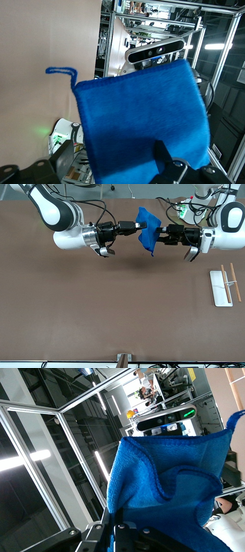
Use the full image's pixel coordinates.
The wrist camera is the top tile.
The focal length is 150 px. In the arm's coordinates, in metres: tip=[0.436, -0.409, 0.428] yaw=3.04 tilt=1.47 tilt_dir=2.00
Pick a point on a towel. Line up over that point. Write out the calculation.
Towel: at (142, 111)
Going straight down, the gripper lands at: (114, 149)
Error right in the picture ≈ 0.038 m
Error up in the picture ≈ 0.029 m
Picture right, in the arm's axes = (cos(yaw), sin(yaw)) = (cos(3.04), sin(3.04)) = (-0.995, 0.101)
Picture up, in the arm's axes = (-sin(yaw), cos(yaw)) = (-0.101, -0.995)
Move = error right × picture right + error up × picture up = 0.038 × (-0.995, 0.101) + 0.029 × (-0.101, -0.995) = (-0.041, -0.025) m
Goal = tip + move = (0.436, -0.409) + (-0.041, -0.025) = (0.395, -0.434) m
Length of the move = √((-0.041)² + (-0.025)²) = 0.048 m
Lined up before moving (within 0.02 m)? 0.048 ≥ 0.02, so no
